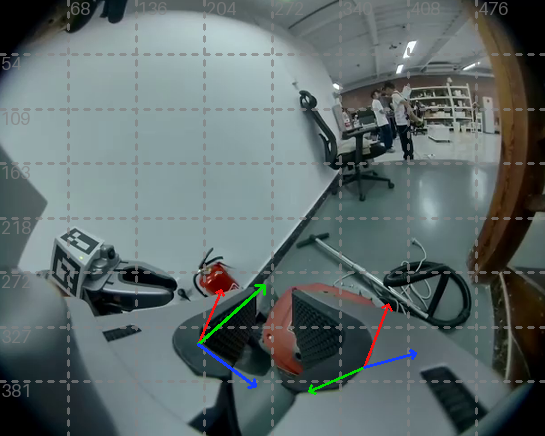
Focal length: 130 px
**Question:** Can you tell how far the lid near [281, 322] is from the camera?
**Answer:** Approximately 242 mm.

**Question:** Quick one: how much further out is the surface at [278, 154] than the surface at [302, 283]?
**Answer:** Approximately 193 mm.

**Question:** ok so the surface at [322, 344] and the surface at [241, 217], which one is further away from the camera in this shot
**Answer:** The surface at [241, 217].

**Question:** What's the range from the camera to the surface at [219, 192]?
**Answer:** Approximately 661 mm.

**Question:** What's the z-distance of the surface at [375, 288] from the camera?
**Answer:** Approximately 519 mm.

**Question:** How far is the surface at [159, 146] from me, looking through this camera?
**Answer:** Approximately 444 mm.

